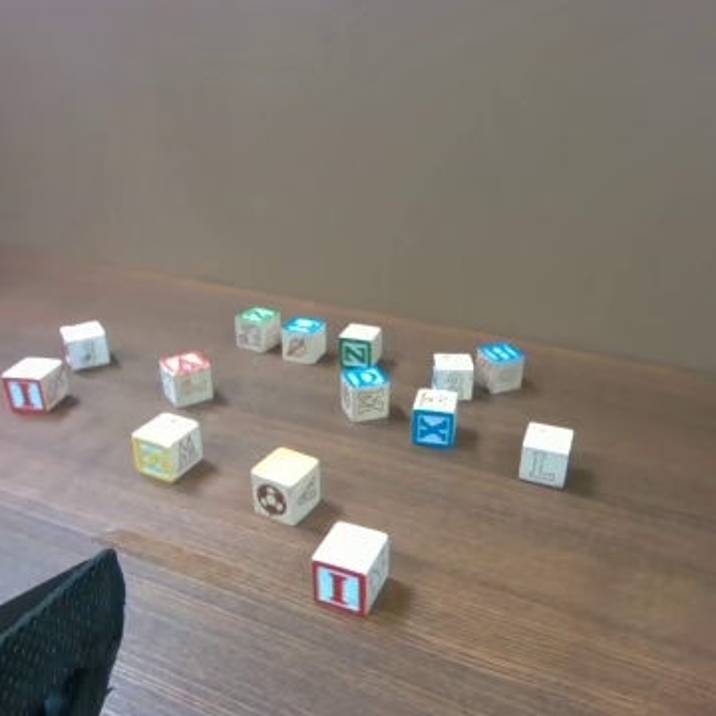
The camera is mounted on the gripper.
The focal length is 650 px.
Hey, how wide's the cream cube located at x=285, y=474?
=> Around 3.9 centimetres
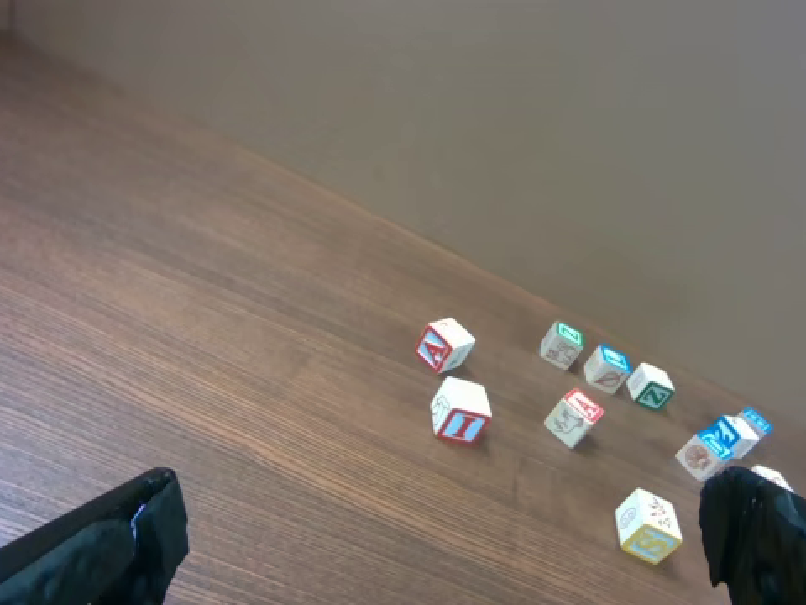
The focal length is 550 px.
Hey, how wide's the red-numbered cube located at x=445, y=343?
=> Around 3.6 centimetres
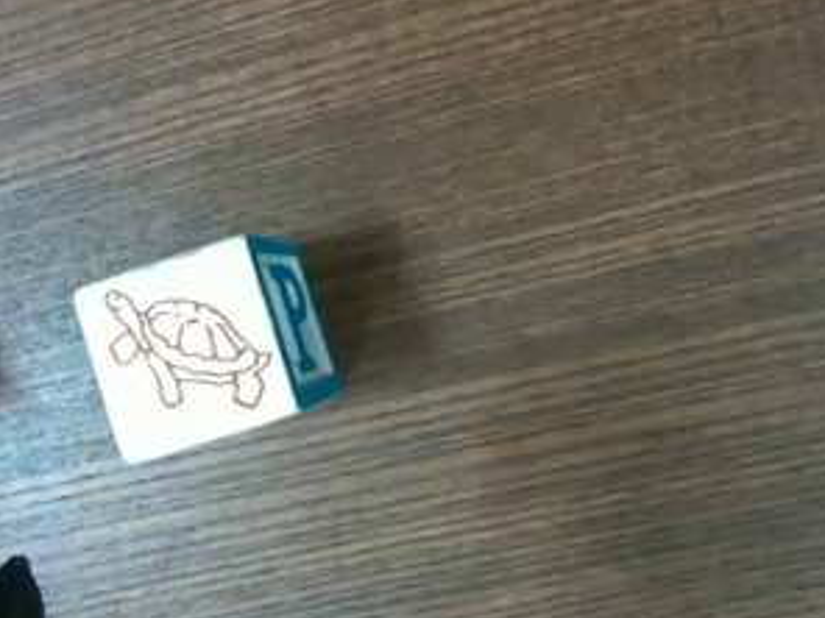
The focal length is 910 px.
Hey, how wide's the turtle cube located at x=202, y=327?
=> Around 3.7 centimetres
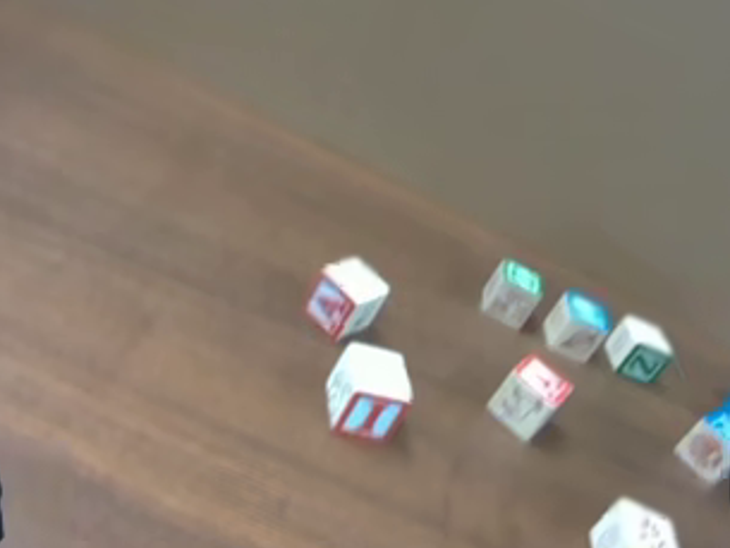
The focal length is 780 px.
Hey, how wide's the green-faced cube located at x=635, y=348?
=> Around 4.3 centimetres
